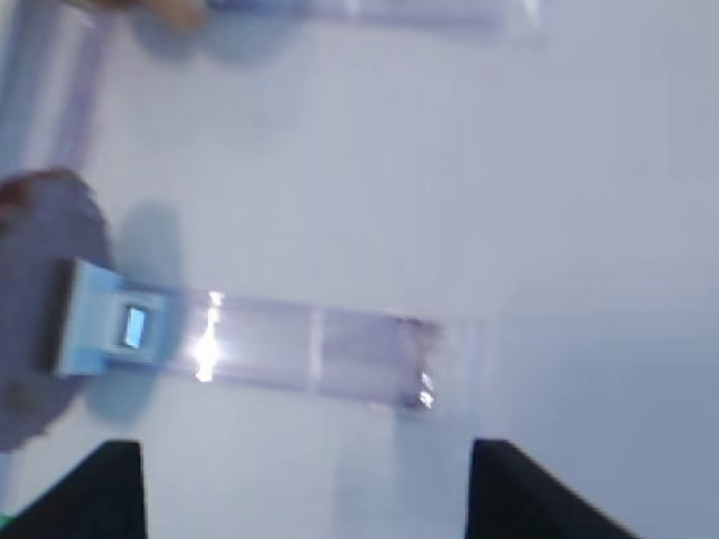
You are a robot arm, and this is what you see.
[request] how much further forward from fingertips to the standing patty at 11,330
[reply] 0.100 meters
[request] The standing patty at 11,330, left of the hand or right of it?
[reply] Left
